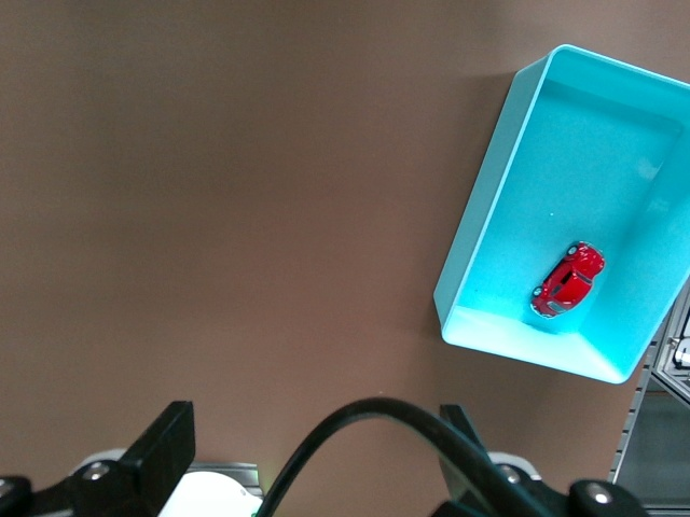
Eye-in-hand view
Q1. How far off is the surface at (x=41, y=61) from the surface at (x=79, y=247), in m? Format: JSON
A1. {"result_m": 0.216}

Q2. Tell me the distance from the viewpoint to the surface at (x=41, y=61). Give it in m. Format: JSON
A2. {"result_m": 0.458}

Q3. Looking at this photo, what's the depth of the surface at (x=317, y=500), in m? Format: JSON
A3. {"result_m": 0.666}

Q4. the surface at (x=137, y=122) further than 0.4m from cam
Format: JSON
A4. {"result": true}

